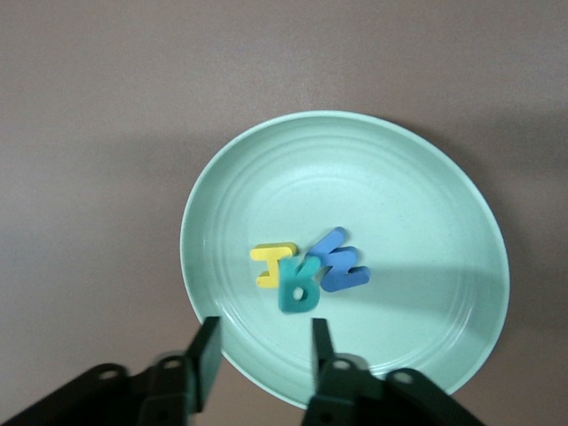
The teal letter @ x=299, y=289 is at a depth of 236 millimeters.
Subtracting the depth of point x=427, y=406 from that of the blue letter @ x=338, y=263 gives 123 millimeters.
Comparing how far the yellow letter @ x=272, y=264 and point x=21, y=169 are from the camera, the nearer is the yellow letter @ x=272, y=264.
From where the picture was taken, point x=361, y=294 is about 226 millimeters away.
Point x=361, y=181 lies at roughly 207 millimeters from the camera.
